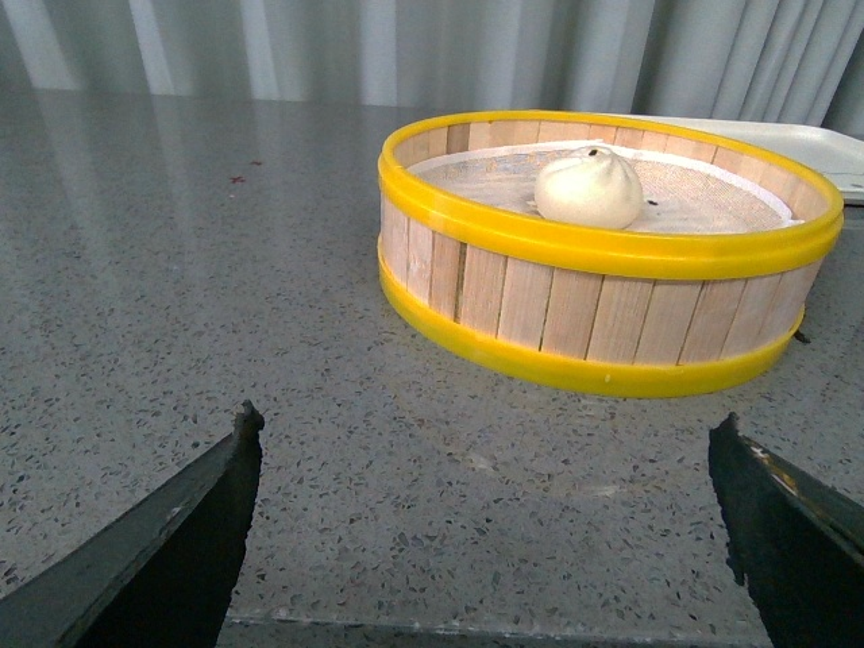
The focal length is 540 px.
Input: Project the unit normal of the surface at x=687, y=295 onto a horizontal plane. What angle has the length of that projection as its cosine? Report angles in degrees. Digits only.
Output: 1
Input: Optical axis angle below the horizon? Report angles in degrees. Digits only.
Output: 32
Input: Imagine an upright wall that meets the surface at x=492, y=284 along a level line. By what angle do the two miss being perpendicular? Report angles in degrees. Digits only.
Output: 87
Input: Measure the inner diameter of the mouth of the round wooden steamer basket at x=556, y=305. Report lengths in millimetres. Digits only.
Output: 214
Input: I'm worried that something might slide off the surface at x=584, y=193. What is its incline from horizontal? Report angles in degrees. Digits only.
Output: 73
